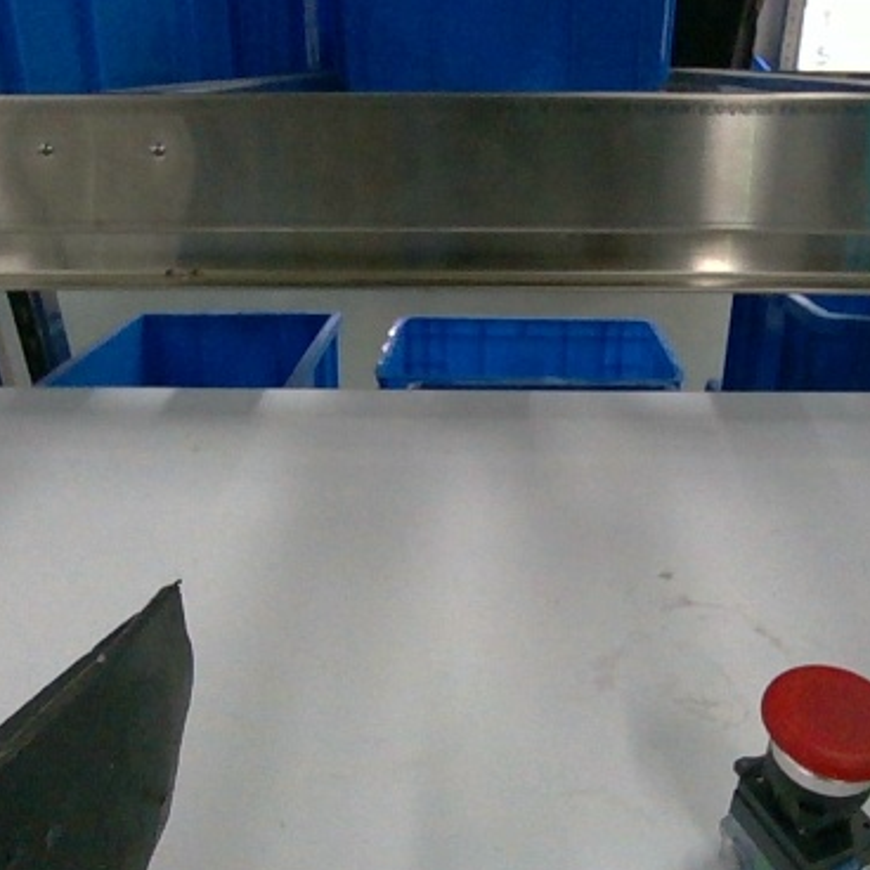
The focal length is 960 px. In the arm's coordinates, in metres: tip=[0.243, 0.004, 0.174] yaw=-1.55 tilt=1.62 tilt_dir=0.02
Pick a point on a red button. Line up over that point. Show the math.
Red button: pixel (816, 788)
Going straight down, the gripper lands: below the picture
Gap right in the picture: about 0.076 m
Gap up in the picture: about 0.100 m
Picture right, in the arm's axes = (cos(yaw), sin(yaw)) = (cos(-1.55), sin(-1.55)) = (0.021, -1.000)
Picture up, in the arm's axes = (-sin(yaw), cos(yaw)) = (1.000, 0.021)
Move = gap right * picture right + gap up * picture up = 0.076 * (0.021, -1.000) + 0.100 * (1.000, 0.021) = (0.102, -0.074) m
Goal = tip + move = (0.243, 0.004) + (0.102, -0.074) = (0.345, -0.070) m
Length of the move = sqrt(0.102^2 + (-0.074)^2) = 0.126 m
Lined up already (within 0.02 m)? 0.126 >= 0.02, so no
